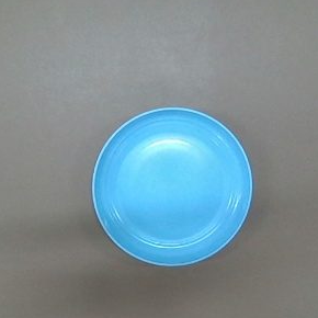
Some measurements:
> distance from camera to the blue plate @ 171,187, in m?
About 0.544m from the camera.
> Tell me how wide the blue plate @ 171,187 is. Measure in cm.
Probably around 19.7cm.
